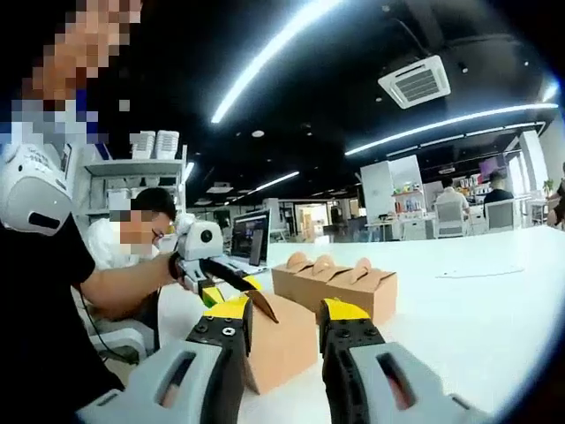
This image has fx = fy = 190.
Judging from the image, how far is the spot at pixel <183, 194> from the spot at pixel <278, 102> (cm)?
183.3 centimeters
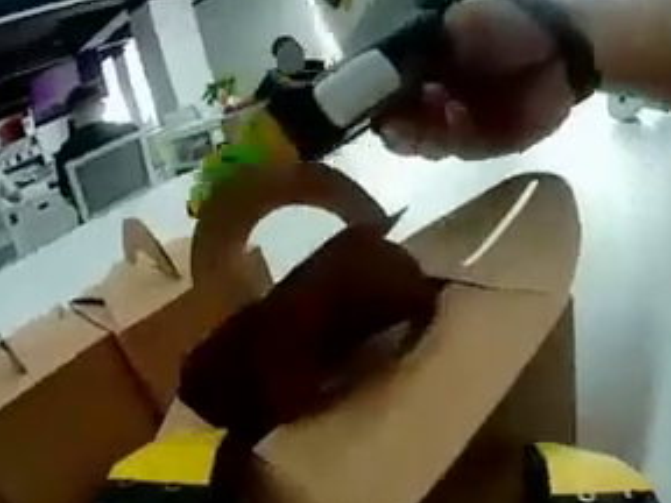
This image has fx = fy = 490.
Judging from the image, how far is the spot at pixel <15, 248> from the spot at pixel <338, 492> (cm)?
279.9 centimeters
